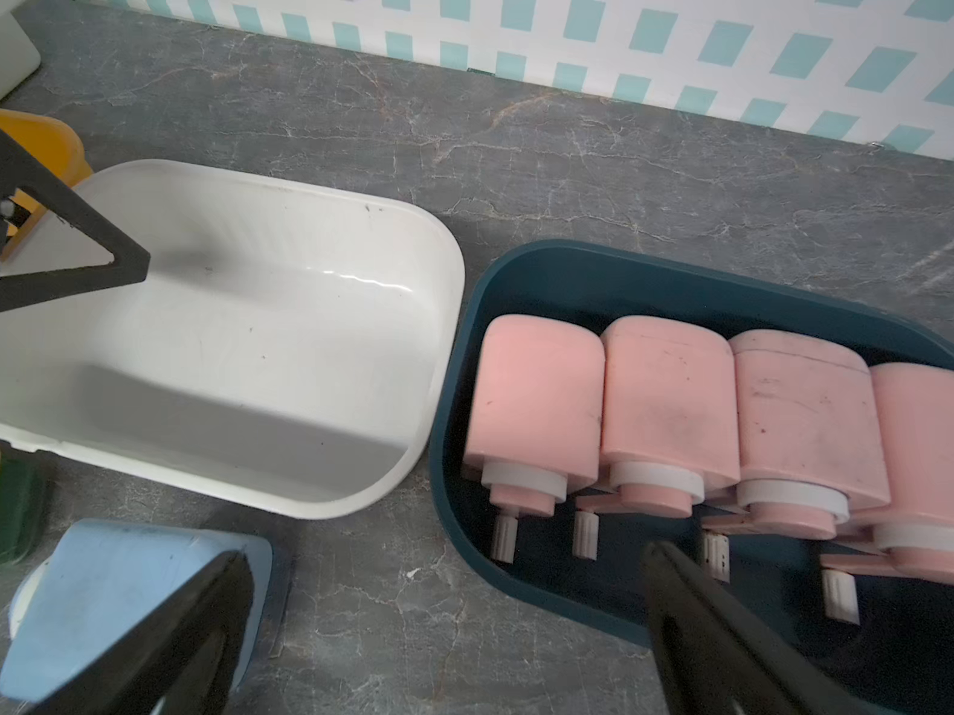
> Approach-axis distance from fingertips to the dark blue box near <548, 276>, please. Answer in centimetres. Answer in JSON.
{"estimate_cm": 16.7}
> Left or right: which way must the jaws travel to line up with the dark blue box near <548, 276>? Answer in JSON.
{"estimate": "right"}
